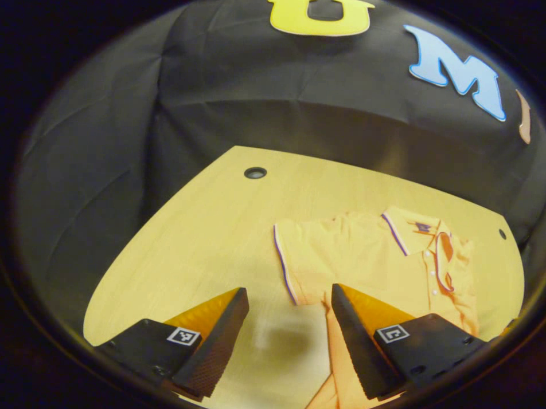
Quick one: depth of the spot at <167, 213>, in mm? 360 millimetres
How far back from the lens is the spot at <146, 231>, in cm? 32.1 centimetres
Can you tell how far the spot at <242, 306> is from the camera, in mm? 125 millimetres
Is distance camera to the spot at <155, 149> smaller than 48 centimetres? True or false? false
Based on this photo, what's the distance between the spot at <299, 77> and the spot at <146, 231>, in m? 0.572 metres
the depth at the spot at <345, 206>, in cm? 37.4 centimetres
